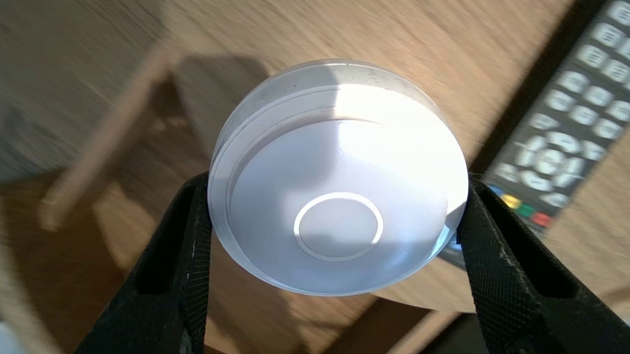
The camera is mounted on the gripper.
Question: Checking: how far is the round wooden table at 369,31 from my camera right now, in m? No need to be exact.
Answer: 0.19

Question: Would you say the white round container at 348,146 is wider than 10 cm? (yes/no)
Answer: no

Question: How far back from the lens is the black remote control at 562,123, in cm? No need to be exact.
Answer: 17

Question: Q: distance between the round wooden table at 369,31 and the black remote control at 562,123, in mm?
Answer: 106

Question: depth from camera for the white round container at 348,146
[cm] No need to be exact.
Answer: 8

